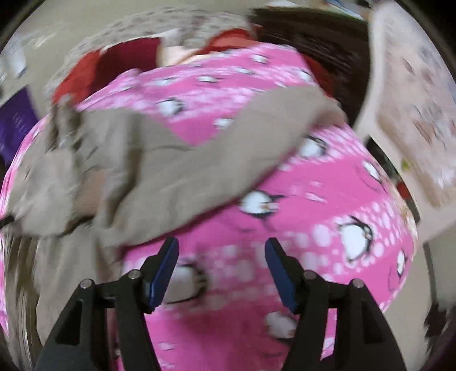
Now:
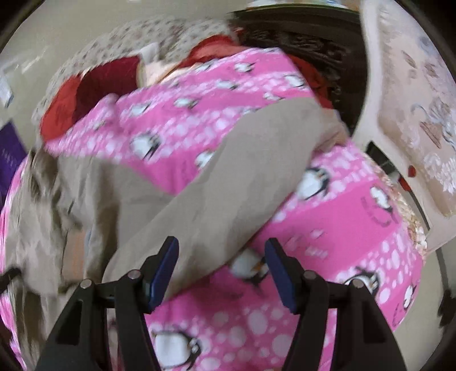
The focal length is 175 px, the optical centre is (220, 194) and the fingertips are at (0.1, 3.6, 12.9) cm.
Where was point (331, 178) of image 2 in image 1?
[329, 147]
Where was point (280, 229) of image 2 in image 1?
[285, 177]
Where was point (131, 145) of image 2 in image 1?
[157, 106]
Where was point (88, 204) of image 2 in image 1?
[114, 147]
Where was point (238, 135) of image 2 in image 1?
[253, 108]
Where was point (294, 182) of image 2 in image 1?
[297, 144]
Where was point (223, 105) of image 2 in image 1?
[241, 85]
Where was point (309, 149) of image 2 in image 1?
[311, 123]
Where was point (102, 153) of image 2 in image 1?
[130, 109]
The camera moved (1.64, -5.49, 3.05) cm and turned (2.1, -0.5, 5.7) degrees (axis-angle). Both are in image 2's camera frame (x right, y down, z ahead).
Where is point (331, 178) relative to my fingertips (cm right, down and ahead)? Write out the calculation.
In image 1: (329, 147)
Lens distortion: too large to triangulate
Depth ~ 17.7 cm
Right of the camera ~ 13.2 cm
Down from the camera ~ -1.9 cm
From the fingertips = (right, down, depth) - fingertips = (13.2, -1.9, 17.7) - (0.1, 3.6, 12.9) = (13.1, -5.5, 4.8) cm
Between the fingers? no
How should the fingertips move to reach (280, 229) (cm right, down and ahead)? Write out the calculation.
In image 1: (285, 177)
Lens distortion: too large to triangulate
Depth ~ 16.5 cm
Right of the camera ~ 6.0 cm
Down from the camera ~ 3.5 cm
From the fingertips = (right, down, depth) - fingertips = (6.0, 3.5, 16.5) - (0.1, 3.6, 12.9) = (5.9, -0.1, 3.6) cm
Between the fingers? no
